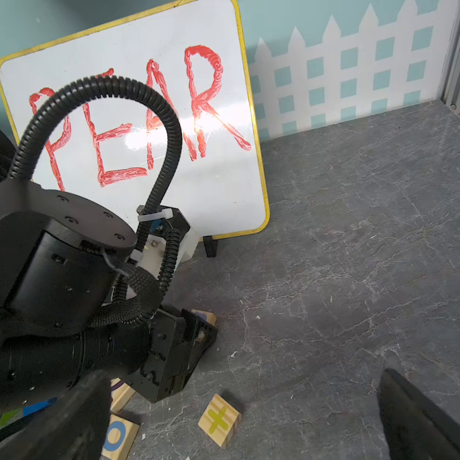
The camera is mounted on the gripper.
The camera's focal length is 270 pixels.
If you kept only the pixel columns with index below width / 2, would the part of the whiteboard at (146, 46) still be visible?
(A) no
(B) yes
(B) yes
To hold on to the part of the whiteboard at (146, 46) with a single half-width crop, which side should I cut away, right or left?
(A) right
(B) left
(A) right
